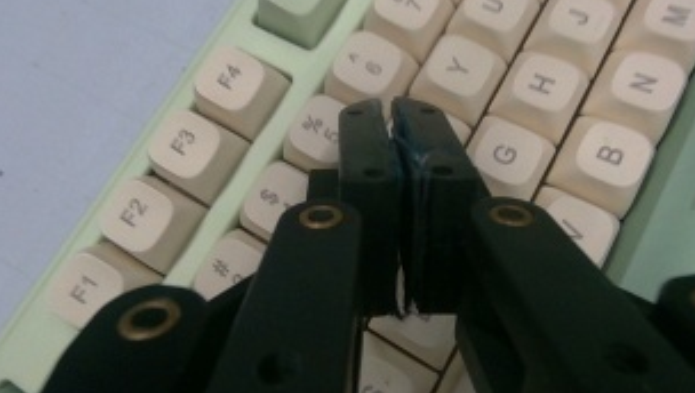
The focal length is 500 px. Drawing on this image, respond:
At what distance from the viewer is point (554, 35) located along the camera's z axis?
0.112m

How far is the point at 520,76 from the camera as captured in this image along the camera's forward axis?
111 mm

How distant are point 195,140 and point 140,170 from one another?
0.61 inches

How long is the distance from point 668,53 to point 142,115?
153 millimetres

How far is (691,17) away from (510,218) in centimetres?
7.4

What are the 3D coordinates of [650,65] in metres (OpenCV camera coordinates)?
(0.067, -0.029, 0.105)

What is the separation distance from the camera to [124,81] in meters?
0.174

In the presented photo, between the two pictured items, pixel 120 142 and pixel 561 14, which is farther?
pixel 120 142

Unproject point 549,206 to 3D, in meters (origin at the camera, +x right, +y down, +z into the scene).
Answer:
(0.042, 0.002, 0.102)

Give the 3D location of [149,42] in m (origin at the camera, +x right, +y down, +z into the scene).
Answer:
(-0.070, -0.055, 0.176)

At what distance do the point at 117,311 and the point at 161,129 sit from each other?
2.44 inches

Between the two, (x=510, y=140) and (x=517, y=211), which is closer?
(x=517, y=211)

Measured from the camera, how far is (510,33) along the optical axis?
0.376ft

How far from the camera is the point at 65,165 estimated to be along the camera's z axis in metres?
0.168

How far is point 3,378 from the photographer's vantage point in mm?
117

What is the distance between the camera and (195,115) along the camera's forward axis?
11.5 centimetres

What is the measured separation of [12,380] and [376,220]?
9.6 cm

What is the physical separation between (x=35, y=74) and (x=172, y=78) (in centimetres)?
5.7

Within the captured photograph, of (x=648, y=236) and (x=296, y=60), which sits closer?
(x=648, y=236)

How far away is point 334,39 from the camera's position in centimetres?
12.4

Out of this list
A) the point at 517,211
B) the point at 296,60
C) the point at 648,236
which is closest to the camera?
the point at 517,211

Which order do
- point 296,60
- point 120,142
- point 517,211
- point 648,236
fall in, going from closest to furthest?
point 517,211 → point 648,236 → point 296,60 → point 120,142

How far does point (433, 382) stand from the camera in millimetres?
100
